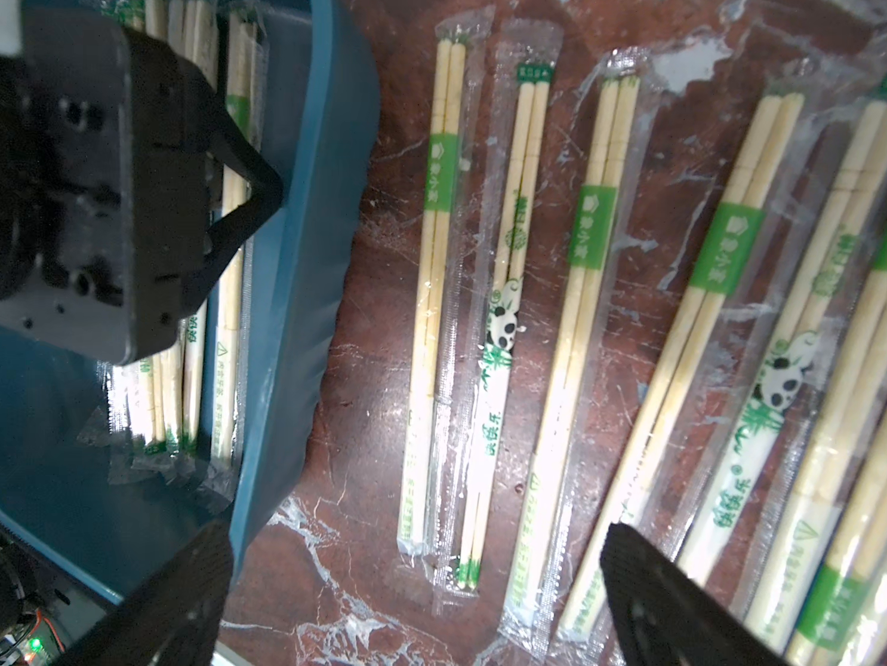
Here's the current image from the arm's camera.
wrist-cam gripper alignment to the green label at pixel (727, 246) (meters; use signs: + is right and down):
[0.10, -0.05]
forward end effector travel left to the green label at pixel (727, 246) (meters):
0.06
